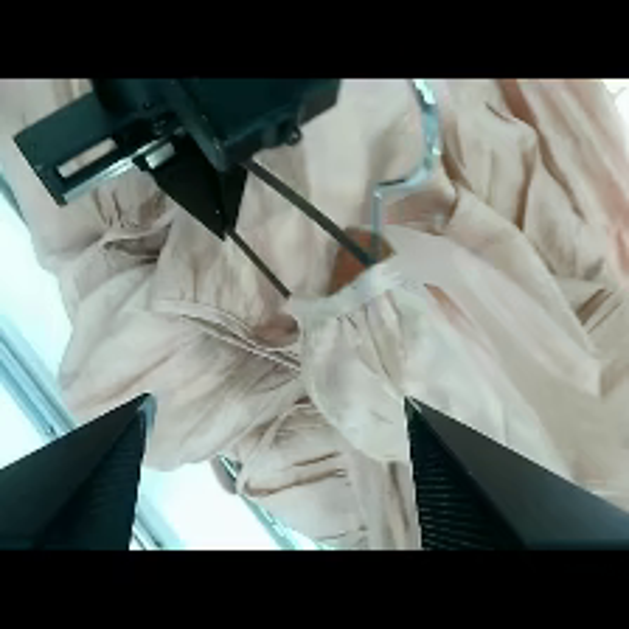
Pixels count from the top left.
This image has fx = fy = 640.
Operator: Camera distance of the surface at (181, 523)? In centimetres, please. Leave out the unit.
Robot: 51.3
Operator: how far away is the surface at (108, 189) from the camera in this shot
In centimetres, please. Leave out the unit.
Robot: 48.8
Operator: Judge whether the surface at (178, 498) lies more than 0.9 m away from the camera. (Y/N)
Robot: N.
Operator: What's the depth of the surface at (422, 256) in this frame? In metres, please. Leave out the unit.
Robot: 0.396
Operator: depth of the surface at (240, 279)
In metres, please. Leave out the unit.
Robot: 0.414
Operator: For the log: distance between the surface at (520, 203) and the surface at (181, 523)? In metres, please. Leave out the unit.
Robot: 0.345
